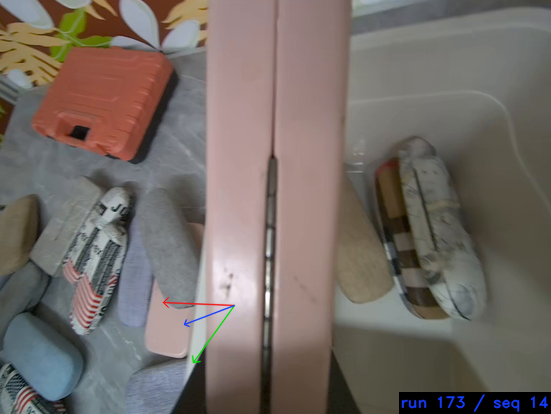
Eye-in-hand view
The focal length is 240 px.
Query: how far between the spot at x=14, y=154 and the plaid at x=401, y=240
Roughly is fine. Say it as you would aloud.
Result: eighty centimetres
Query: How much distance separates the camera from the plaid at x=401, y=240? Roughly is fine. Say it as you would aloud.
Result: twenty-six centimetres
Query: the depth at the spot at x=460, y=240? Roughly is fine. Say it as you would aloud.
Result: twenty-one centimetres
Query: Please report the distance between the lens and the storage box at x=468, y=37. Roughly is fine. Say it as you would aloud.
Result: eighteen centimetres
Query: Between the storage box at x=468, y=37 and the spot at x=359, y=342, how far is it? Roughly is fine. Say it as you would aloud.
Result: twenty-seven centimetres
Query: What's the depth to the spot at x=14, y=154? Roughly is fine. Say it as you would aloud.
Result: fifty-one centimetres
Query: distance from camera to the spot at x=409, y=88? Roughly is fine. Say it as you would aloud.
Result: twenty-two centimetres
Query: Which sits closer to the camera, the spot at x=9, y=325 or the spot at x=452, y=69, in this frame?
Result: the spot at x=452, y=69
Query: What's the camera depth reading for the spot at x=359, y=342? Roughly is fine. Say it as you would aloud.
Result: twenty-eight centimetres
